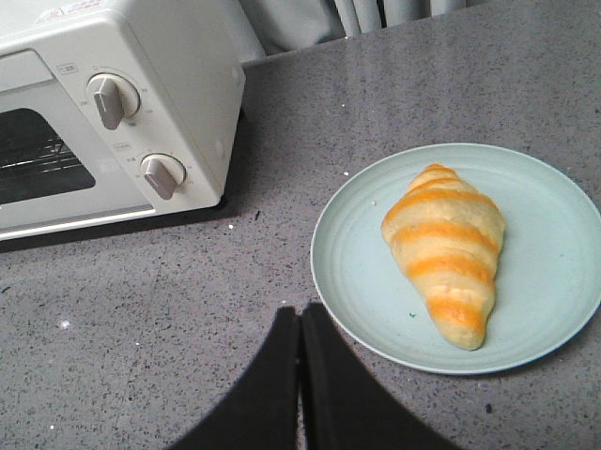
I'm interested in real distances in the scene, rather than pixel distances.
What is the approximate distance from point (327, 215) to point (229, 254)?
9.9 cm

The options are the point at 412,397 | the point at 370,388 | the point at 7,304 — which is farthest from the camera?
the point at 7,304

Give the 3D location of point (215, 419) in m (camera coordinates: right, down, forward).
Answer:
(-0.013, 0.030, 0.068)

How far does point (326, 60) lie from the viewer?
59.2 centimetres

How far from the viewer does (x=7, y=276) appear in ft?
1.533

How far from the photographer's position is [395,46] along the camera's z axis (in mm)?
571

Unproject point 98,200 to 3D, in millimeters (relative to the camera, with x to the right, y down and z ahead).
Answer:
(-188, -14, 422)

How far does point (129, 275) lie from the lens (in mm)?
426

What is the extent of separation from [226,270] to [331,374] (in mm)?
328

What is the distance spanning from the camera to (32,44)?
303 millimetres

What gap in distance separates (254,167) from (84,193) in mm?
163

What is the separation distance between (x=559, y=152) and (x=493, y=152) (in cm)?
6.4

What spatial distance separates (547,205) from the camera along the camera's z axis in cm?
34.6

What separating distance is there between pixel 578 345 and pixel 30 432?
38.5cm

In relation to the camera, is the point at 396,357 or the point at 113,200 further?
the point at 113,200

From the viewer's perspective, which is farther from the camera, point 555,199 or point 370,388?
point 555,199

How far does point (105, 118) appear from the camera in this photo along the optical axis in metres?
0.321

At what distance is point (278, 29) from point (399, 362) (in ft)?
1.698

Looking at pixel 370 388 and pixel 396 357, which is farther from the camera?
pixel 396 357

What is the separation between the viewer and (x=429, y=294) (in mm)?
303

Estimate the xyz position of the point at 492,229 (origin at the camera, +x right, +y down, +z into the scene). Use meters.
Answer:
(0.129, 0.010, 0.317)

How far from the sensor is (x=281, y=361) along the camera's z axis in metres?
0.085

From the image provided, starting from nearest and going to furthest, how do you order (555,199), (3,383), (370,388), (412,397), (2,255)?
(370,388) < (412,397) < (555,199) < (3,383) < (2,255)
